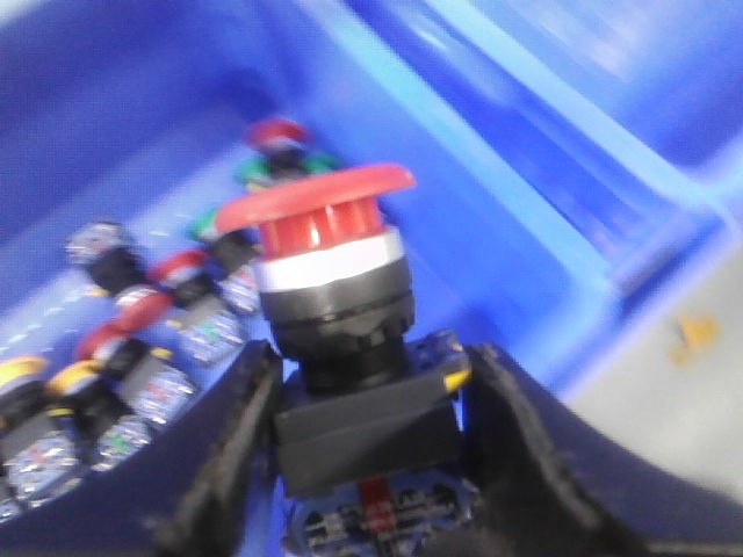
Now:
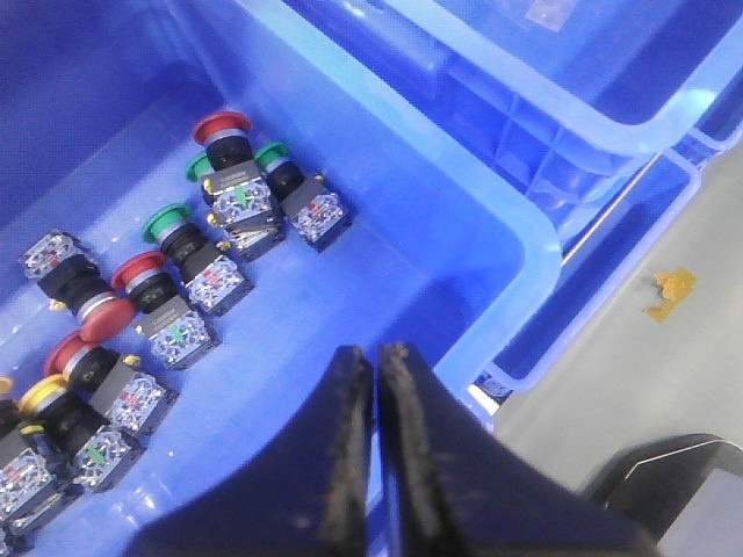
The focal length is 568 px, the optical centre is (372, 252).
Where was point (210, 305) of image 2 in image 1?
[243, 306]
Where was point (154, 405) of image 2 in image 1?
[178, 400]
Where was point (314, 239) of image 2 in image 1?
hidden
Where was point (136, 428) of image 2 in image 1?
[158, 421]
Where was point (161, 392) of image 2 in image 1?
[187, 387]
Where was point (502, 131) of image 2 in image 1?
[555, 165]
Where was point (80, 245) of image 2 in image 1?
[125, 235]
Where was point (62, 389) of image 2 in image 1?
[91, 375]
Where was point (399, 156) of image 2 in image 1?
[455, 180]
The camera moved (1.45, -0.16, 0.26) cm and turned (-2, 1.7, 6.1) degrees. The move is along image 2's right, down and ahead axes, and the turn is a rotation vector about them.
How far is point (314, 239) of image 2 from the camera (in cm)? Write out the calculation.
Match in image 1: hidden, so can't triangulate
Depth ≈ 38.1 cm
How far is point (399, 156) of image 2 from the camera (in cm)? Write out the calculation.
Match in image 1: (455, 180)
Lens distortion: small
Without the rotation = (455, 180) rotated by (2, -1.7, -6.1) degrees = (429, 153)
Disparity in x = 429 − 399 = 30 px
Pixels from centre = 429 − 372 = 57 px
Depth = (focal length × move right − pixels from centre × move ahead) / disparity = (568 × 1.45 − 57 × 0.26) / 30 = (823.6 − 14.82) / 30 = 808.78 / 30 = 27.0 cm
